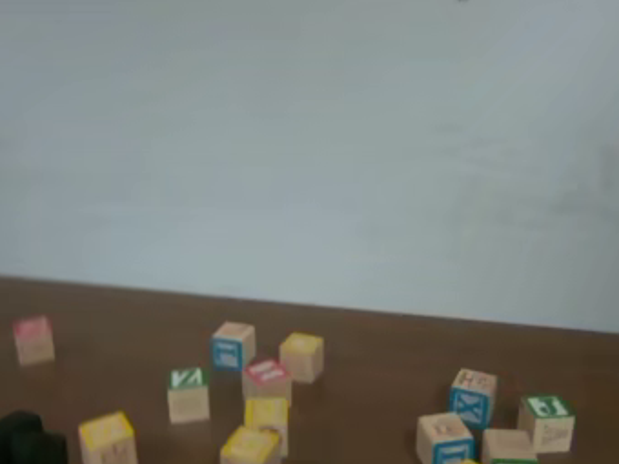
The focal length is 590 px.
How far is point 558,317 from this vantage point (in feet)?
2.067

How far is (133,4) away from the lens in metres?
0.632

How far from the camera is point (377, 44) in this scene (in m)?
0.587

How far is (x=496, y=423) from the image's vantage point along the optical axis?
1.545 ft

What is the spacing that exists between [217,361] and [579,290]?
383 mm

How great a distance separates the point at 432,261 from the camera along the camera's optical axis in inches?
25.30

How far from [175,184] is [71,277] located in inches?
7.73

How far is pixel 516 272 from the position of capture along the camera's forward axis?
2.052ft

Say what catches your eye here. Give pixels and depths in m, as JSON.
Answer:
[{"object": "white wall", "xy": [345, 122], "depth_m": 0.618}]

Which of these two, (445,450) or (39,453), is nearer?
(39,453)

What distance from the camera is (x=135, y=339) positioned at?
612mm

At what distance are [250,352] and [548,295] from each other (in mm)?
323

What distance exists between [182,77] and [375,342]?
0.349 metres

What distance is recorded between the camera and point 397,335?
619 mm

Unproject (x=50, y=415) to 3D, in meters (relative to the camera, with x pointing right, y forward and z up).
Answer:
(-0.209, 0.486, -0.149)

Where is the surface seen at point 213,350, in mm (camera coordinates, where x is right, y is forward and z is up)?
(-88, 555, -110)

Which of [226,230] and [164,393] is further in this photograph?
[226,230]

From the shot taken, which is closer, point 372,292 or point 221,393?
point 221,393
